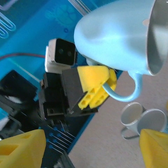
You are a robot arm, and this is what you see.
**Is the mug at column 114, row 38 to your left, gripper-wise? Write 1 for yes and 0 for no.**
0

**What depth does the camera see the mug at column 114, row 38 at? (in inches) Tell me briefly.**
In this image, the depth of the mug at column 114, row 38 is roughly 5.3 inches.

